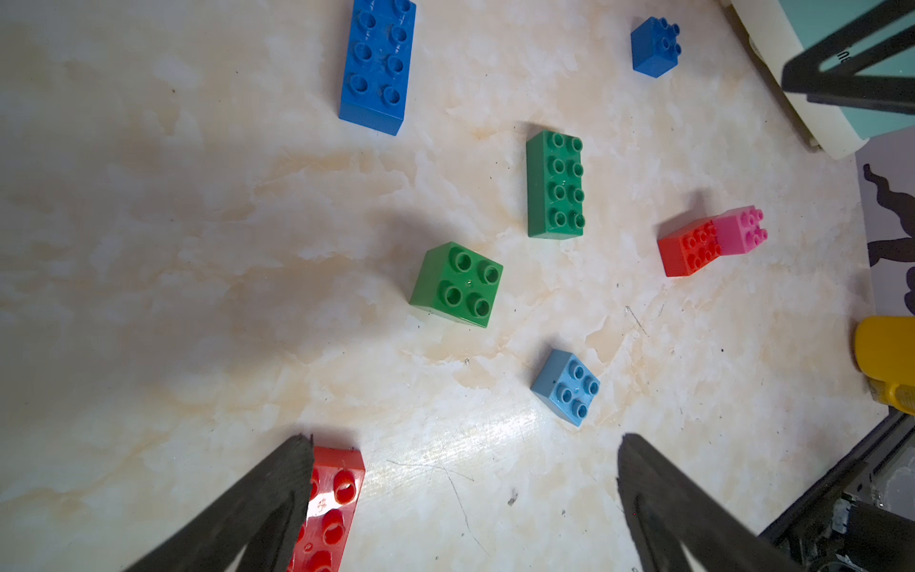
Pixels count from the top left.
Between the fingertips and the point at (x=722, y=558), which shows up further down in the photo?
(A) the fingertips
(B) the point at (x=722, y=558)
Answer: (B) the point at (x=722, y=558)
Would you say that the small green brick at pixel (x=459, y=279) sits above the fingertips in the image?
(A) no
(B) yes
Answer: (B) yes
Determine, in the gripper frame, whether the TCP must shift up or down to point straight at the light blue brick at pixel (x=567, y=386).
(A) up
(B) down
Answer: (B) down
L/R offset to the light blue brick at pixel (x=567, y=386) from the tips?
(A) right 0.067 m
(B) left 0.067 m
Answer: (A) right 0.067 m
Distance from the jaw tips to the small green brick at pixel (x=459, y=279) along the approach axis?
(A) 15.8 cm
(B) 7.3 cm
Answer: (B) 7.3 cm
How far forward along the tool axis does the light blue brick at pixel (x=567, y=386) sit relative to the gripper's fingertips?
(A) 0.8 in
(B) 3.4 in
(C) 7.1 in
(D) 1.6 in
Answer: (B) 3.4 in
